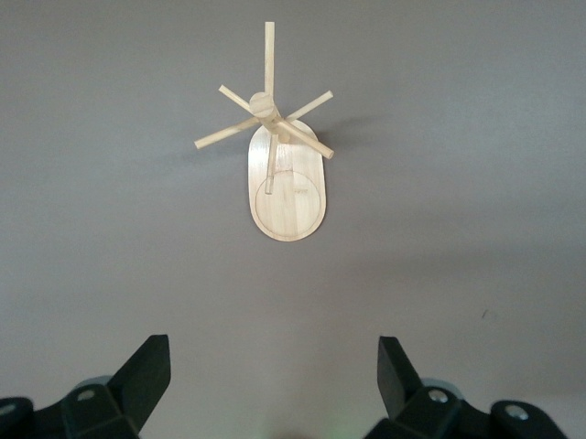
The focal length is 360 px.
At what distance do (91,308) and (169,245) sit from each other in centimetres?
20.7

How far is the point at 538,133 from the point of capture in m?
0.619

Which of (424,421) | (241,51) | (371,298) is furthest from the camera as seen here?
(371,298)

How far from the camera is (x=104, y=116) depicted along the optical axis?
0.641 meters

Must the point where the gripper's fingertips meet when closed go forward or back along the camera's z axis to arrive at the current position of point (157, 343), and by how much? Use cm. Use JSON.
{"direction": "back", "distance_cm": 2.5}

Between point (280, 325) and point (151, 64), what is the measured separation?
0.532 metres

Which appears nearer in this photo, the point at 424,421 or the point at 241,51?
the point at 424,421

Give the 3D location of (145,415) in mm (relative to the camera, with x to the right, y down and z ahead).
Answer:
(-54, 69, 127)

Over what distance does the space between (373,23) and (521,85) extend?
279mm

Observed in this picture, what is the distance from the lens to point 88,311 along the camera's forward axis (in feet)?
2.266

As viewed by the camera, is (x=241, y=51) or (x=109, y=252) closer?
(x=241, y=51)

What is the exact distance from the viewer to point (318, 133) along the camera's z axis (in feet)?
2.074

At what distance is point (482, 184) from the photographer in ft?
2.077

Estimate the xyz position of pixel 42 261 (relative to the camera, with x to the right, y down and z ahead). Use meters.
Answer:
(-0.490, 0.073, 0.680)

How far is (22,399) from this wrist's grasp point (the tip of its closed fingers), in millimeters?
93

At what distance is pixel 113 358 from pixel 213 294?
0.249 metres

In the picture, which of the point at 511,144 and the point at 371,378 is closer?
the point at 511,144

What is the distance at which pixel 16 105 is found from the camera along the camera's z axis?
0.644 metres

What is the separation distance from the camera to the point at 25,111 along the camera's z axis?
645 mm

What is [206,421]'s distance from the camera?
0.715m

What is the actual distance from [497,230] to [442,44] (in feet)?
1.129

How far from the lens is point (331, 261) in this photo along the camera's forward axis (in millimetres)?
660

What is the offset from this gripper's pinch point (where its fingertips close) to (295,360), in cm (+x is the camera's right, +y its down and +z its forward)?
(0.9, 20.5, 52.4)

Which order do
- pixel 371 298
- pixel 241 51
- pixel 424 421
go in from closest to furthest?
pixel 424 421
pixel 241 51
pixel 371 298

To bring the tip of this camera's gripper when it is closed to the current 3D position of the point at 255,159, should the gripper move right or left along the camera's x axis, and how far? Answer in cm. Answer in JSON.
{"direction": "left", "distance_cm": 6.1}

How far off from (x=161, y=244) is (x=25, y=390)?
0.428 m

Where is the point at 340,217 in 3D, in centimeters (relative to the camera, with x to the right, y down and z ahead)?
(8.1, -1.1, 64.9)
